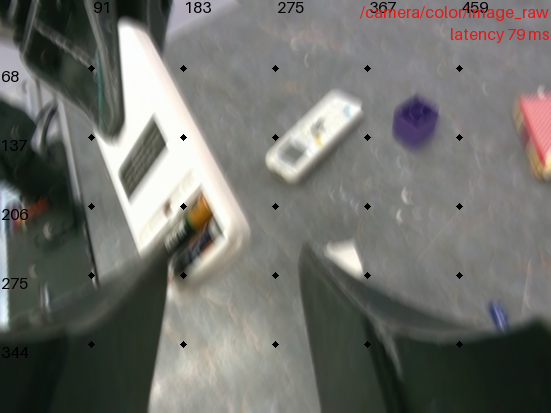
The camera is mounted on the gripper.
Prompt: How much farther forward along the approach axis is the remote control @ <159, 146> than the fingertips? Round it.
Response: Looks like 0.04 meters.

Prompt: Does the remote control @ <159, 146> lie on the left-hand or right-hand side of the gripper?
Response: left

